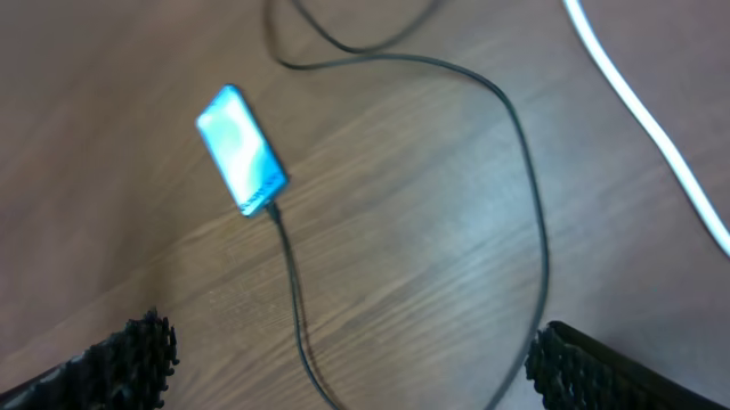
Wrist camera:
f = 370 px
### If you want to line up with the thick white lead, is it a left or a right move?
Right.

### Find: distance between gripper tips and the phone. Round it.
38cm.

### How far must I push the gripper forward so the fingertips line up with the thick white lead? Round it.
17cm.

